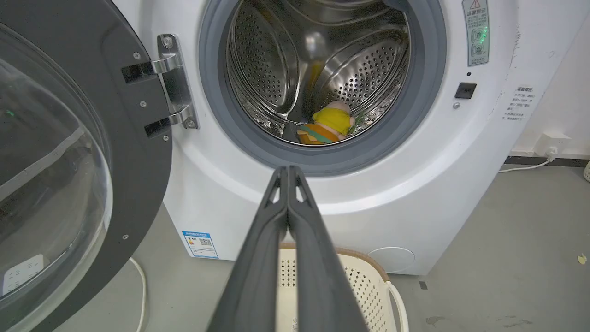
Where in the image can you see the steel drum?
[276, 69]

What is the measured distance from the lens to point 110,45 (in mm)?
235

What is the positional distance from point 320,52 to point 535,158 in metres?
1.040

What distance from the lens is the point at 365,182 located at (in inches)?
16.19

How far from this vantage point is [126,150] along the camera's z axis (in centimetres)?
28.3

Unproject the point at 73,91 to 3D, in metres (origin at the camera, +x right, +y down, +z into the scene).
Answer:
(-0.229, -0.074, 0.225)

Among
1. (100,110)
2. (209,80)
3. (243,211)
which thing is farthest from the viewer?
(243,211)

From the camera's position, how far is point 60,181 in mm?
247

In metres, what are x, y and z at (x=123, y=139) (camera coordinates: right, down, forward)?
(-0.211, -0.027, 0.276)

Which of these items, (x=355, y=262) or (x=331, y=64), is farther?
(x=331, y=64)

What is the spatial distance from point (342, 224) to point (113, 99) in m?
0.419

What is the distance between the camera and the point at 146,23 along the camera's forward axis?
0.284 m

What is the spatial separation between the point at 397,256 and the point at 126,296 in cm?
66.1

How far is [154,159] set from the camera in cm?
32.1

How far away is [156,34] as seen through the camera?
0.976ft

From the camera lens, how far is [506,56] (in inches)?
10.26

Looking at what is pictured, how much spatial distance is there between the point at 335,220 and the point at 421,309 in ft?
1.054

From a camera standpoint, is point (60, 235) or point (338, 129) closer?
point (60, 235)
